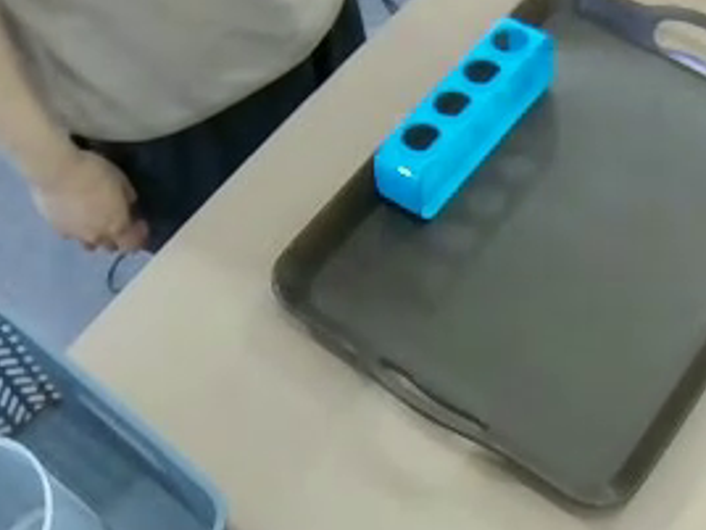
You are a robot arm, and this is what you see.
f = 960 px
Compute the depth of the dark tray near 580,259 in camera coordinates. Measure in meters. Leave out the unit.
0.668

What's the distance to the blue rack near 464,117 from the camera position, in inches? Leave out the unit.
26.4

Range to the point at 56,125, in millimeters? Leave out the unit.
815

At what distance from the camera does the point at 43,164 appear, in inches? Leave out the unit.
32.0

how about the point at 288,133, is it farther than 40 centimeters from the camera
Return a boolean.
True

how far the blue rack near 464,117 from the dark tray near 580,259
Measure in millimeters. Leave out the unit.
129

